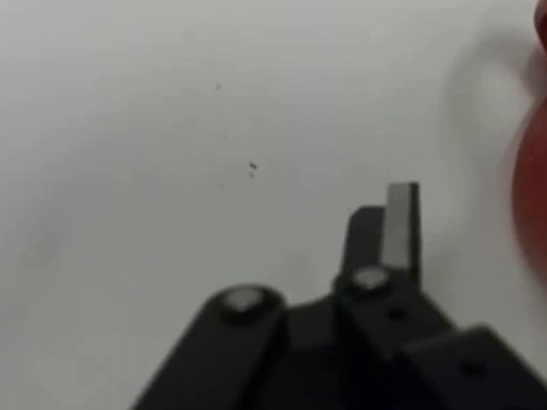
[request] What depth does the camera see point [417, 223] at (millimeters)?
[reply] I'd estimate 146mm.
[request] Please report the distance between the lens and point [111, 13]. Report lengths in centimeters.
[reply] I'd say 19.2cm.
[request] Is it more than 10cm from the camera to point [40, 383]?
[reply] yes
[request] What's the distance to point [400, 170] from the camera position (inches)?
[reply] I'd estimate 8.1in.
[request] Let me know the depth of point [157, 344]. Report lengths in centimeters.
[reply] Depth: 21.2cm.
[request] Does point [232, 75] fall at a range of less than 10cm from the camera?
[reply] no
